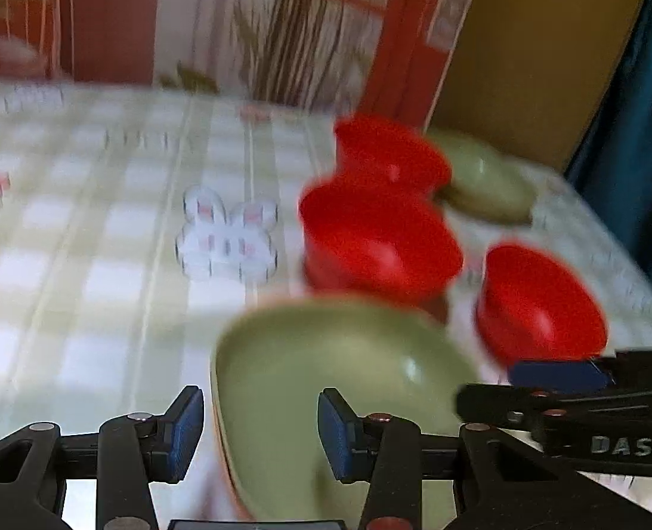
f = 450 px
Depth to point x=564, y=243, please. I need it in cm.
47.6 cm

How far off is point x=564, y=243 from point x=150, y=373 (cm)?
46.7 cm

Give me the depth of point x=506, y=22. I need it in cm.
53.2 cm

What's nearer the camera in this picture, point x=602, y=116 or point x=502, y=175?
Point x=502, y=175

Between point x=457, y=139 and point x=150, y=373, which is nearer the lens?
Point x=150, y=373

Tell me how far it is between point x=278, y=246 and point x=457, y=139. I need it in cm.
33.9 cm

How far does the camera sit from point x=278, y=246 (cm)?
30.6 cm

